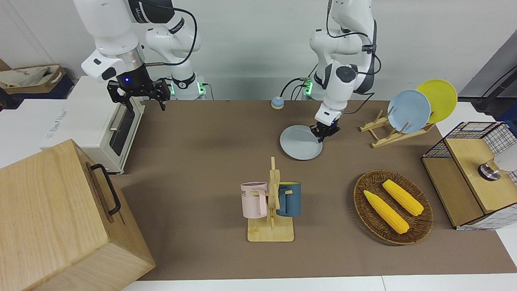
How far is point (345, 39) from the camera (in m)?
1.13
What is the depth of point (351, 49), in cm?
115.9
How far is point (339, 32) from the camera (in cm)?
114.4
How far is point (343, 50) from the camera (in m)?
1.17
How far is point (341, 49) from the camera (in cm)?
116.5
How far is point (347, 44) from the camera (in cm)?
114.2
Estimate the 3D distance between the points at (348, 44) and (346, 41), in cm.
1.7
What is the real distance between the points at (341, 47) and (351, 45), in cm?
4.1
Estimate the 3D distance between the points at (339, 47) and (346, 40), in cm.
4.1
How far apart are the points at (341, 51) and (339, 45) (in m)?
0.03
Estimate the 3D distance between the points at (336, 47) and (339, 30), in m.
0.08
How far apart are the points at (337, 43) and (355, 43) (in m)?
0.08
